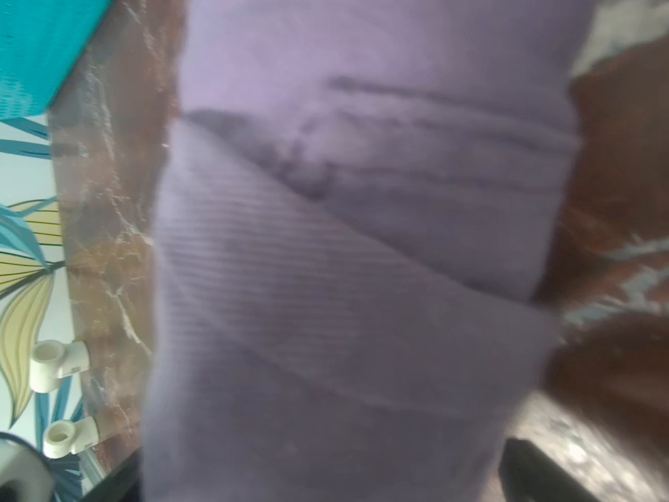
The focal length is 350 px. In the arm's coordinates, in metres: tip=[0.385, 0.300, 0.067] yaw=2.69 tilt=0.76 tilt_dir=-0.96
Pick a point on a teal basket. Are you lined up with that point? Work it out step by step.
Teal basket: at (2, 12)
Where the gripper would land if lowered straight down: (426, 388)
Gap right in the image ~ -0.298 m
Gap up in the image ~ 0.195 m
Image right, in the arm's axes = (cos(yaw), sin(yaw)) = (cos(2.69), sin(2.69)) = (-0.900, 0.436)
Image up, in the arm's axes = (-sin(yaw), cos(yaw)) = (-0.436, -0.900)
Move = gap right * image right + gap up * image up = -0.298 * (-0.900, 0.436) + 0.195 * (-0.436, -0.900) = (0.183, -0.305) m
New position = tip + move = (0.385, 0.300) + (0.183, -0.305) = (0.568, -0.005) m
Distance to move = sqrt(0.183**2 + (-0.305)**2) = 0.356 m
Lined up (within 0.02 m)? 0.356 >= 0.02, so no
